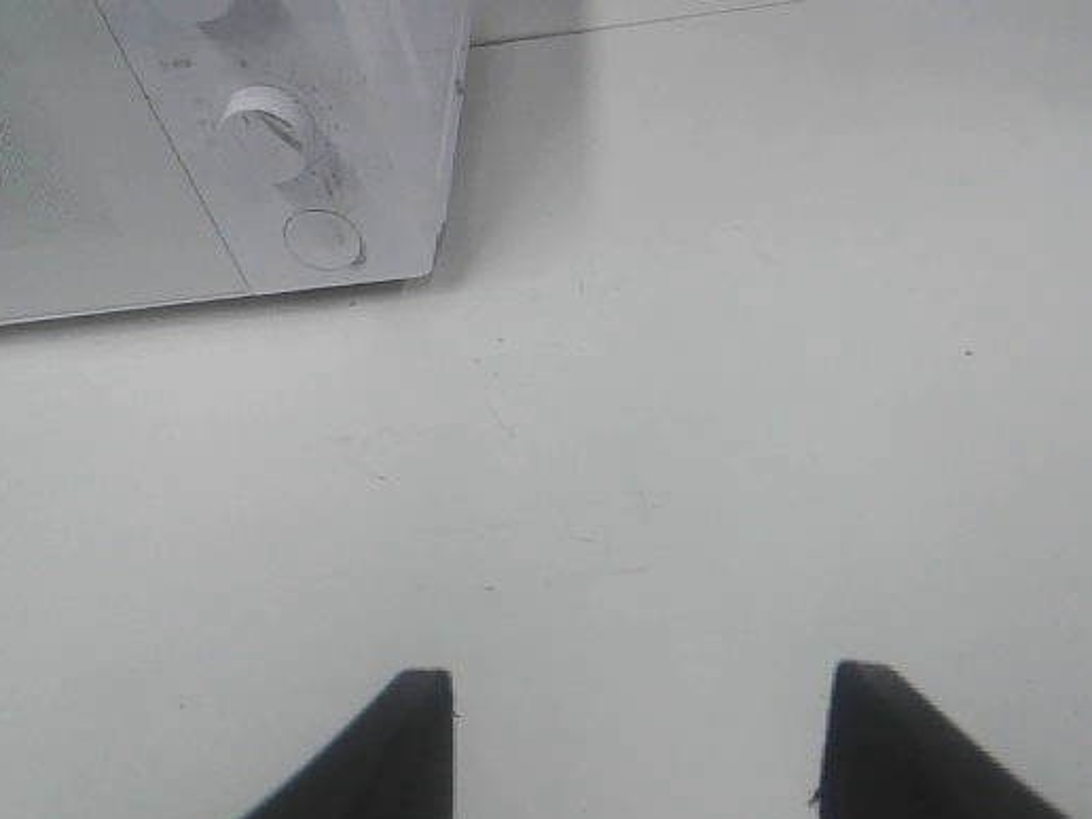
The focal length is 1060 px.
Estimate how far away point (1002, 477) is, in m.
0.43
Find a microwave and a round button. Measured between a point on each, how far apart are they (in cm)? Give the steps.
Microwave: pixel (164, 149), depth ≈ 46.7 cm
Round button: pixel (324, 242), depth ≈ 50.9 cm
Difference across the image ≈ 6.6 cm
Depth difference = 50.9 − 46.7 = 4.2 cm
Straight-line distance = √(difference across the image² + depth difference²) = √(6.6² + 4.2²) = 7.8 cm
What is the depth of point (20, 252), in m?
0.51
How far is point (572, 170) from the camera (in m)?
0.60
